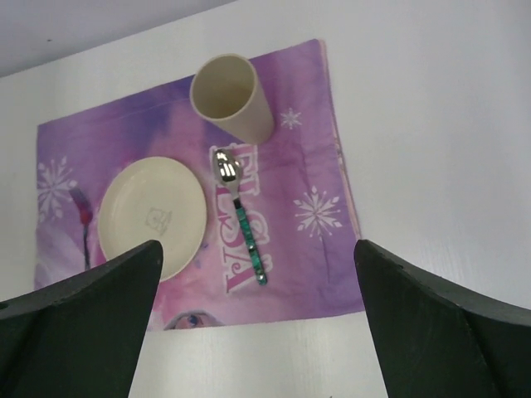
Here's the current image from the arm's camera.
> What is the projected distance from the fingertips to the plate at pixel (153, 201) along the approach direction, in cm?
Approximately 26.0 centimeters
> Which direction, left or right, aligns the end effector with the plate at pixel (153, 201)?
Left
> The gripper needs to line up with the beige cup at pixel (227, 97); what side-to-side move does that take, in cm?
4.8 centimeters left
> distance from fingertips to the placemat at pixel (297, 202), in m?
Approximately 0.315 meters
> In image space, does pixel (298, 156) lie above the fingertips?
Yes
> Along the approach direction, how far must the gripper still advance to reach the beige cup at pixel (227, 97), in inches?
Approximately 12.7 inches
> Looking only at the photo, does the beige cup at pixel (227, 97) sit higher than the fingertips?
Yes
